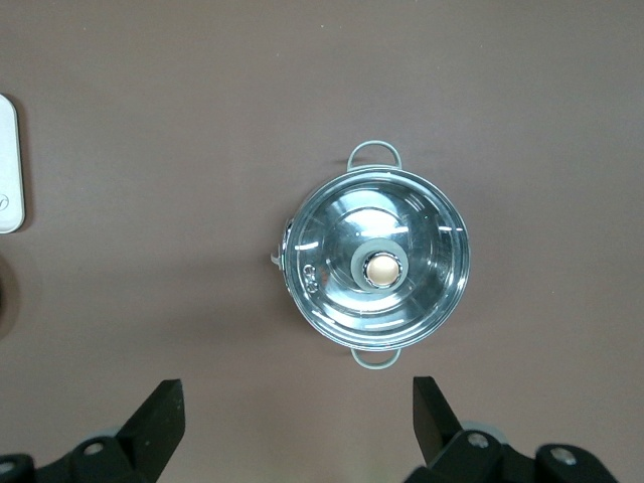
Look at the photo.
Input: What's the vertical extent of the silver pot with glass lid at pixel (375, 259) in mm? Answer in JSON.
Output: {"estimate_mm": 181}
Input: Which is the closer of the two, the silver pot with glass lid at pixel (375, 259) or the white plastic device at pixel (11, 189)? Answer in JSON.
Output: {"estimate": "silver pot with glass lid"}
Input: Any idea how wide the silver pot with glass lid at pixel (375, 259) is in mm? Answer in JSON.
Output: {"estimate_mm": 242}
